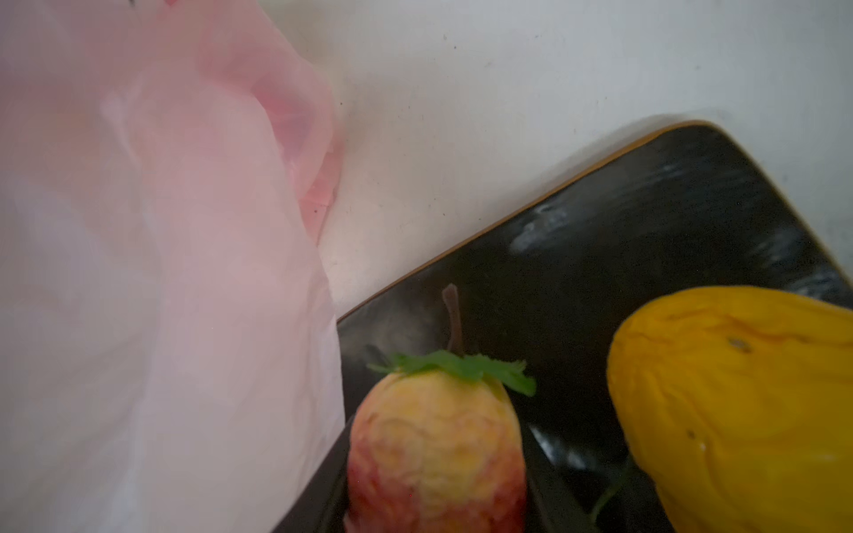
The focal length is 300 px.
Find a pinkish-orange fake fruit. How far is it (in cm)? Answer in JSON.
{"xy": [436, 462], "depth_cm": 6.4}
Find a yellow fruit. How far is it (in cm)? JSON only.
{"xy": [739, 406], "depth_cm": 6.7}
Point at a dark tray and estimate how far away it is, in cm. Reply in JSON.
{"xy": [646, 221], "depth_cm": 11.7}
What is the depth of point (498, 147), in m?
0.154
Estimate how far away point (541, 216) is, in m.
0.129
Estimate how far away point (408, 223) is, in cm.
16.5
